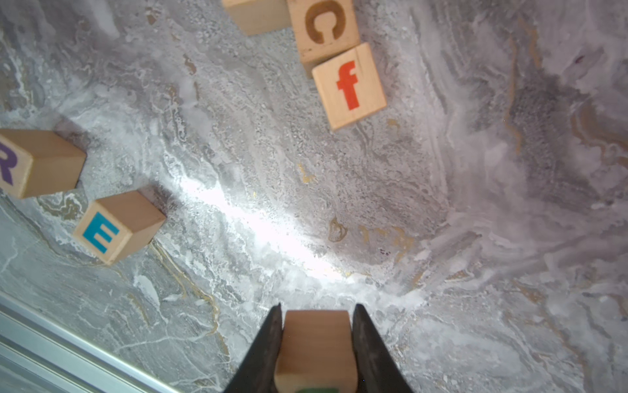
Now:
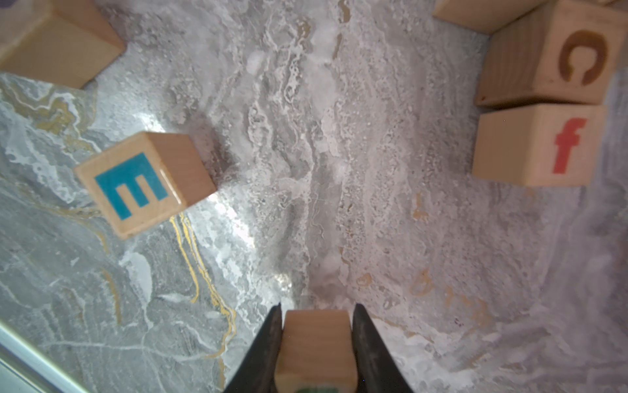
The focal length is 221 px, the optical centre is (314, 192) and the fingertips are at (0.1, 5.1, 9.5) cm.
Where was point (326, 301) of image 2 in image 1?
[270, 268]
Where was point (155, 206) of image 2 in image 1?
[116, 239]
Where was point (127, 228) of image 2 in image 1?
[108, 257]
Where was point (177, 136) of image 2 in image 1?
[125, 193]
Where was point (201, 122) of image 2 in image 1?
[141, 178]
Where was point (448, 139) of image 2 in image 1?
[302, 113]
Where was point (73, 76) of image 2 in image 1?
[67, 183]
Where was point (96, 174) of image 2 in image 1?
[82, 232]
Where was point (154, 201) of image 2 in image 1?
[114, 236]
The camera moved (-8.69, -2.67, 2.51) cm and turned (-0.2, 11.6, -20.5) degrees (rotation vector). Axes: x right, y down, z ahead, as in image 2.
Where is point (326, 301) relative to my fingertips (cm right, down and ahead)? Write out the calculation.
In image 1: (270, 268)
Lens distortion: small
Without the rotation = (270, 268) rotated by (0.2, -11.6, 20.5) degrees = (195, 243)
Parallax in x = 195 − 326 = -131 px
Pixels from centre = 195 − 314 = -119 px
Depth = (focal length × move right − pixels from centre × move ahead) ÷ parallax = (221 × (-8.69) − (-119) × 2.51) ÷ (-131) = (-1920.49 − (-298.69)) ÷ (-131) = -1621.8 ÷ (-131) = 12.4 cm
Right of the camera ≈ 0.7 cm
Down from the camera ≈ 5.7 cm
Offset = (right, down, depth) − fingertips = (0.7, 5.7, 12.4) − (0.1, 5.1, 9.5) = (0.6, 0.6, 2.9) cm
Would the fingertips close on that exact spot? no
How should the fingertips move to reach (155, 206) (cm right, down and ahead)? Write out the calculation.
In image 1: (116, 239)
Lens distortion: small
Without the rotation = (116, 239) rotated by (0.2, -11.6, 20.5) degrees = (11, 150)
Parallax in x = 11 − 155 = -144 px
Pixels from centre = 11 − 314 = -303 px
Depth = (focal length × move right − pixels from centre × move ahead) ÷ parallax = (221 × (-8.69) − (-303) × 2.51) ÷ (-144) = (-1920.49 − (-760.53)) ÷ (-144) = -1159.96 ÷ (-144) = 8.1 cm
Right of the camera = (x − centre x) × depth ÷ focal length = (155 − 314) × 8.1 ÷ 221 = -5.8 cm
Down from the camera = (y − centre y) × depth ÷ focal length = (206 − 192) × 8.1 ÷ 221 = 0.5 cm
Offset = (right, down, depth) − fingertips = (-5.8, 0.5, 8.1) − (0.1, 5.1, 9.5) = (-5.9, -4.6, -1.4) cm
Would the fingertips close on that exact spot? no
